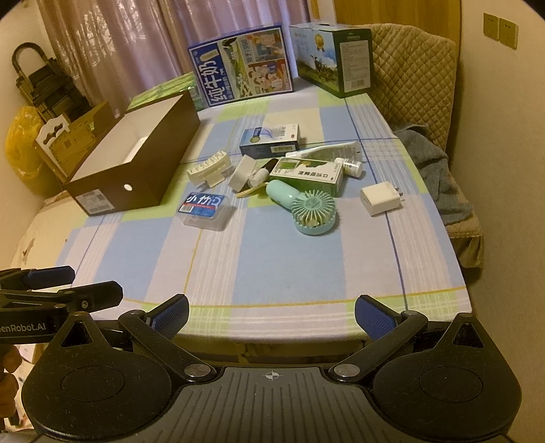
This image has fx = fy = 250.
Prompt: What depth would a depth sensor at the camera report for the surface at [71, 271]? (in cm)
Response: I'd estimate 22.3 centimeters.

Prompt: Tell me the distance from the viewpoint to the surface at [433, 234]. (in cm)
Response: About 32.5 centimeters.

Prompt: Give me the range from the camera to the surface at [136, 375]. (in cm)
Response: Around 4.9 centimeters.

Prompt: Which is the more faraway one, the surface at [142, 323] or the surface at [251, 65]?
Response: I think the surface at [251, 65].

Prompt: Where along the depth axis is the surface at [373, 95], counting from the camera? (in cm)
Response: Approximately 74.2 centimeters.

